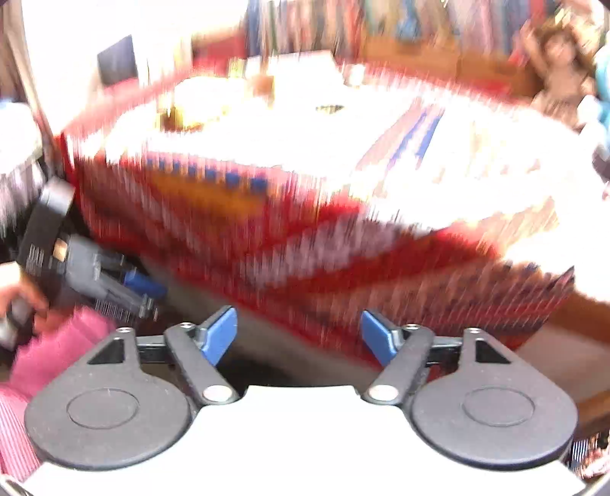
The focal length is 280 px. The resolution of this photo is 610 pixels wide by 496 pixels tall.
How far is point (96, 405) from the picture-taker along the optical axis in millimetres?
41

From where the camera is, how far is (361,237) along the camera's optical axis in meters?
0.206

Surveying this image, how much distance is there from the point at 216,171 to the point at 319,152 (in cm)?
10.1

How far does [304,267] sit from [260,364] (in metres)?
0.431

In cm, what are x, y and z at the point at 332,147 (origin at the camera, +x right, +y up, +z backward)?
(3.0, 9.5, -27.0)

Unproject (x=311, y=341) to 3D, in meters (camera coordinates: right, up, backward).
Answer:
(0.013, -0.134, -0.372)

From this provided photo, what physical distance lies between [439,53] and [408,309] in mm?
636

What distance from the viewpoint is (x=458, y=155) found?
0.796 ft

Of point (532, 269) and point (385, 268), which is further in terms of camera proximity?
point (385, 268)

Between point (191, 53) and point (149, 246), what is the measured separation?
71.9cm

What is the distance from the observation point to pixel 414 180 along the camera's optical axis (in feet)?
0.702

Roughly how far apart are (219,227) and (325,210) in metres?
0.146

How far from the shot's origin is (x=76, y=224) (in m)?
0.583

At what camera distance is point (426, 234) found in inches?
6.97

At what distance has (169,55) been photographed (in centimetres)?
69.3

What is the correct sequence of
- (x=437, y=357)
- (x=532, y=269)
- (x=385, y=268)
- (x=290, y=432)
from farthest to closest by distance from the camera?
(x=385, y=268)
(x=532, y=269)
(x=437, y=357)
(x=290, y=432)

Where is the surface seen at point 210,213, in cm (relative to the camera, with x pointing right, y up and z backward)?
(-10.0, 3.2, -29.8)

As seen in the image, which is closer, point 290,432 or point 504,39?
point 290,432

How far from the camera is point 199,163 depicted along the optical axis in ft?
0.914

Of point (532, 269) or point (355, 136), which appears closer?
point (532, 269)

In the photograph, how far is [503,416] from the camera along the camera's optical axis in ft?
0.125

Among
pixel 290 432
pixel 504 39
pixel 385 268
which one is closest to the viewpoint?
pixel 290 432

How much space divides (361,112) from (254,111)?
160mm
